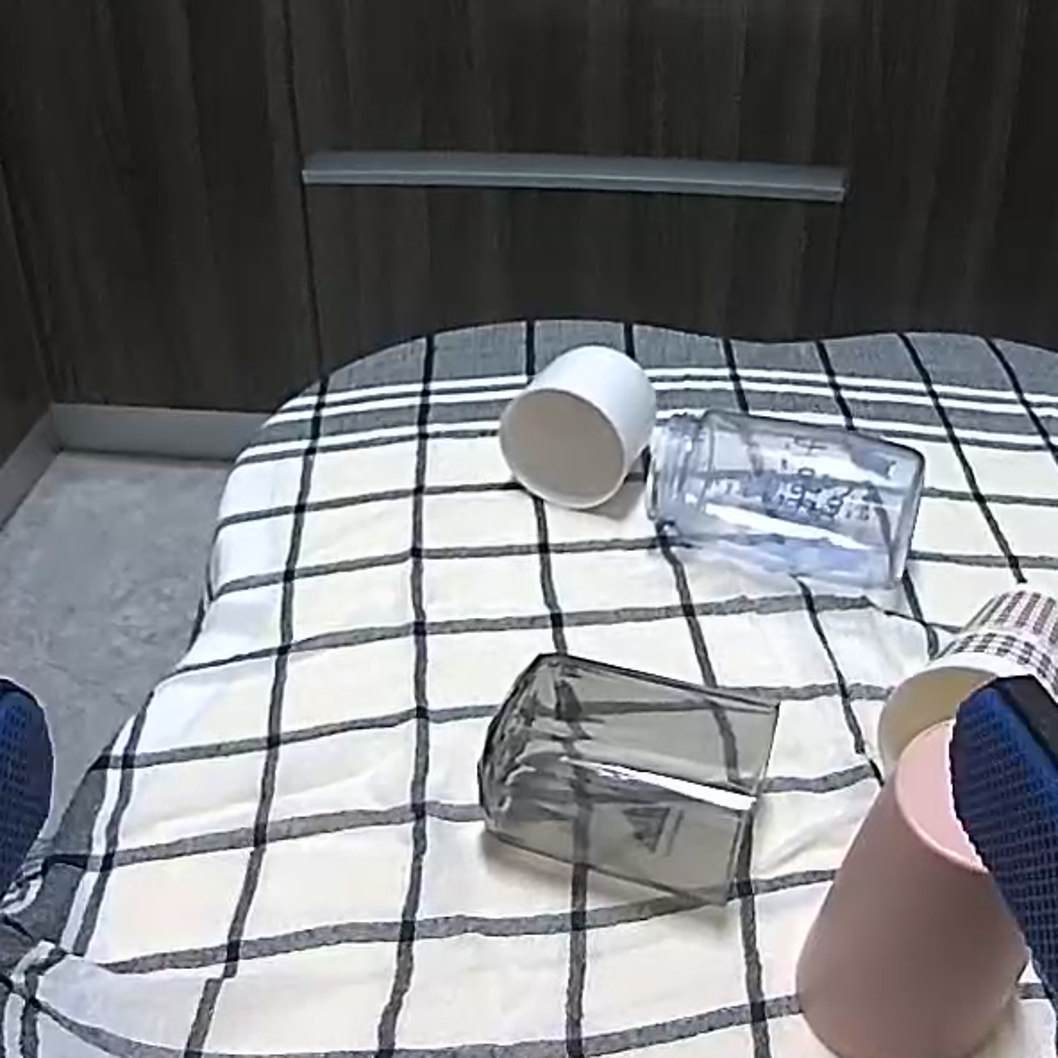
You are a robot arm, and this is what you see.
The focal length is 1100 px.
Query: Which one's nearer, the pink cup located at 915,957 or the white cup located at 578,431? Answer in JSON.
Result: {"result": "pink cup"}
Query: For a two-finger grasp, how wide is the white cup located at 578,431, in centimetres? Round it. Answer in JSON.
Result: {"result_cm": 6}
